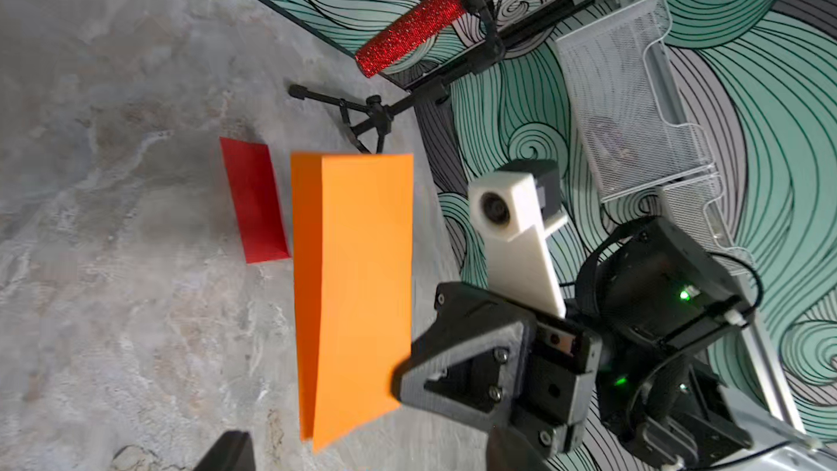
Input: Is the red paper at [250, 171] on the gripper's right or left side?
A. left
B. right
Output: A. left
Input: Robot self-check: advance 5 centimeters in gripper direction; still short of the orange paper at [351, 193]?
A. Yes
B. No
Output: A. Yes
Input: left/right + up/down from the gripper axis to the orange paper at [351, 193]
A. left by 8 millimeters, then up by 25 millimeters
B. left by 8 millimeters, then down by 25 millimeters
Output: A. left by 8 millimeters, then up by 25 millimeters
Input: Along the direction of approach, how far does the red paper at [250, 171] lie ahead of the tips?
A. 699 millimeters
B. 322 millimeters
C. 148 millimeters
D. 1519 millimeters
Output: B. 322 millimeters
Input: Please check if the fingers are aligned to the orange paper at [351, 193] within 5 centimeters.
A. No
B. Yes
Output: B. Yes
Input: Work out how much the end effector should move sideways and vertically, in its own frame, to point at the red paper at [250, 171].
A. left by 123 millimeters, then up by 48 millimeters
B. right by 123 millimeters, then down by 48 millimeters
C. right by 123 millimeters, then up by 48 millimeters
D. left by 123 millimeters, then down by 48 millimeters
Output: D. left by 123 millimeters, then down by 48 millimeters
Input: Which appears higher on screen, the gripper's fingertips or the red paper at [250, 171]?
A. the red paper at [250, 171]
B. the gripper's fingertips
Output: A. the red paper at [250, 171]
